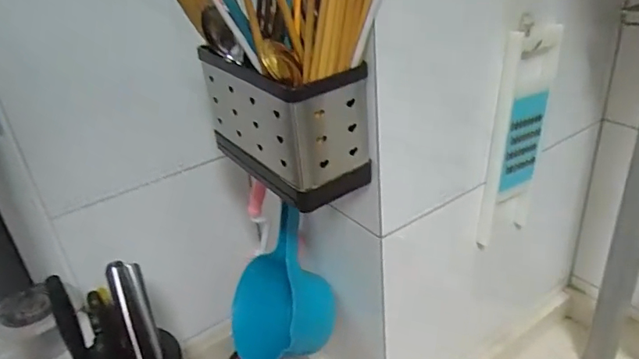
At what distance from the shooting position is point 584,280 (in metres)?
0.888

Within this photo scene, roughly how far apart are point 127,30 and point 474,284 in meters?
0.679

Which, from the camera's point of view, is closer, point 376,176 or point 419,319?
point 376,176

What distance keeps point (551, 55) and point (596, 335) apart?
0.464 m

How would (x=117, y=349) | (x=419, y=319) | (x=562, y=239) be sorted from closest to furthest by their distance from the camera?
(x=117, y=349) → (x=419, y=319) → (x=562, y=239)

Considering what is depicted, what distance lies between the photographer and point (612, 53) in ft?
2.319

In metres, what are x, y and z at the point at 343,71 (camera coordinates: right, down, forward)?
(0.021, -0.096, 0.439)

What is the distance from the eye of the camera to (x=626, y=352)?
816mm

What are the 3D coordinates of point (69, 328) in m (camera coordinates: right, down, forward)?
(-0.294, 0.175, 0.582)

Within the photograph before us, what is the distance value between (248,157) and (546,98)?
1.215ft

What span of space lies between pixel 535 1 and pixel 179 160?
633mm

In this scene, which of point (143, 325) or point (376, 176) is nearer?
point (376, 176)

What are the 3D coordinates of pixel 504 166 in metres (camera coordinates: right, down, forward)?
(0.224, -0.016, 0.603)

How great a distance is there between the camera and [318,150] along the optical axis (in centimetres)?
45.6

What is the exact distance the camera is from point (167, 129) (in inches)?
34.82

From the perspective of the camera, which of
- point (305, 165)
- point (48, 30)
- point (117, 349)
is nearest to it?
point (305, 165)

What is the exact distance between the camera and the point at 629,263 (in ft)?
2.273

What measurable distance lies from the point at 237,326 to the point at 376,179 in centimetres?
31.4

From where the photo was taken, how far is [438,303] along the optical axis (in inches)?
30.06

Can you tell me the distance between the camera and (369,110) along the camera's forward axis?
476 millimetres

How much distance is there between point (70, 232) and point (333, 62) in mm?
482

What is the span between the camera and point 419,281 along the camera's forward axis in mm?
747

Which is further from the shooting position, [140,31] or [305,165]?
[140,31]
